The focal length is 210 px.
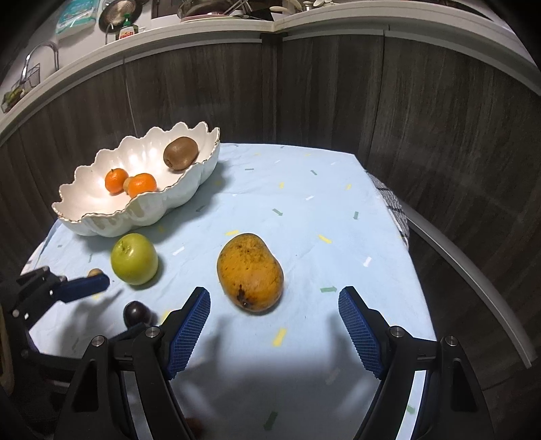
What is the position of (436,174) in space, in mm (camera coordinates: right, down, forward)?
(269, -98, 256)

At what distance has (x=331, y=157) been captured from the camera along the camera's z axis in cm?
35.7

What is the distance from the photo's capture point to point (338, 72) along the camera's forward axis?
0.332 meters

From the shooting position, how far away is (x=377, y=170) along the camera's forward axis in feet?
1.213

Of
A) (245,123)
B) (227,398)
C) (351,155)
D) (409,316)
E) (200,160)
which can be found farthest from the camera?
(245,123)

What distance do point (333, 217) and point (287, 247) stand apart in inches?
2.83

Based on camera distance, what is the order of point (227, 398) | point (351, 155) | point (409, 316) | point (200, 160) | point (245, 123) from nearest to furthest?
1. point (227, 398)
2. point (409, 316)
3. point (200, 160)
4. point (351, 155)
5. point (245, 123)

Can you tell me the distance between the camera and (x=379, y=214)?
0.231m

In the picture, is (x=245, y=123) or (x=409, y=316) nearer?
(x=409, y=316)

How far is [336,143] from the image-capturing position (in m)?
0.440

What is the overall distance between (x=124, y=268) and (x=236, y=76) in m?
0.582

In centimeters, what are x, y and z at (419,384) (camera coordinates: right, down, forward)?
(10.8, 11.2, 9.5)

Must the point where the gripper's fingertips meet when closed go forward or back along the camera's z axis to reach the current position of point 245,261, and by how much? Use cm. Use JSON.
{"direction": "forward", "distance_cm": 2.2}

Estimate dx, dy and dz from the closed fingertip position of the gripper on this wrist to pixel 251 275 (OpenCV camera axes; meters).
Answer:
(-0.016, -0.008, 0.011)

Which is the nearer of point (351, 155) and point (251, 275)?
point (251, 275)

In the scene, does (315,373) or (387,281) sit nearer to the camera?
(315,373)

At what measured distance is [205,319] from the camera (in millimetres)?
107

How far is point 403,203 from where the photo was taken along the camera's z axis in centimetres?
34.3

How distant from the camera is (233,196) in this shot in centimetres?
27.1

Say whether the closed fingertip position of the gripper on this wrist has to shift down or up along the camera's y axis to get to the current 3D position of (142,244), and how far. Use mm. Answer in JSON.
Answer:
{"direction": "up", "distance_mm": 27}

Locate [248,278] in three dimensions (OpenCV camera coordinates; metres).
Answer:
(-0.017, 0.031, 0.139)

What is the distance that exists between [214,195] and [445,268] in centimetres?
41.5

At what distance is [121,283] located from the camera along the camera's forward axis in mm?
169

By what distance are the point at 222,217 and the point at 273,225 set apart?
62 millimetres

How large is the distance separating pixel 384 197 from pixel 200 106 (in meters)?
0.524

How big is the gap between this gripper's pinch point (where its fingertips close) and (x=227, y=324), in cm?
5.3

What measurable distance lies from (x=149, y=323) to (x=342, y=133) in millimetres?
480
